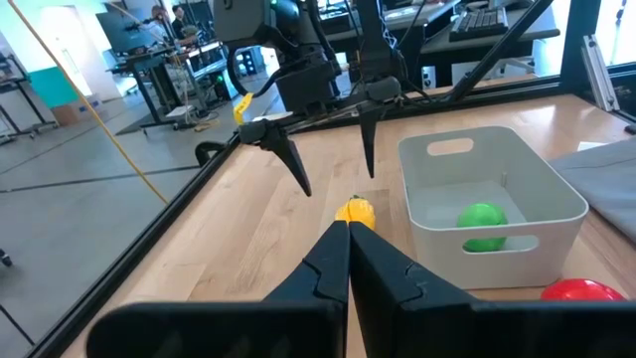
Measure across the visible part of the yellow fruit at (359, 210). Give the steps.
Real size ~ 3.8 cm
Opposite edges: (342, 206), (373, 214)
Apparent size = sqrt((373 - 342)**2 + (214 - 206)**2) = 32 px
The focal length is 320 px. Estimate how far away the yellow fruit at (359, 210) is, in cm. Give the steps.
Depth = focal length * real size / apparent size = 320 * 3.8 / 32 = 38.0 cm
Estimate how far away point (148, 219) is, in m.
2.299
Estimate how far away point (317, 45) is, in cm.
34.1
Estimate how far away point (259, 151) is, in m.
0.711
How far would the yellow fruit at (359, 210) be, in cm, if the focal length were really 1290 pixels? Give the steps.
Depth = focal length * real size / apparent size = 1290 * 3.8 / 32 = 153.2 cm
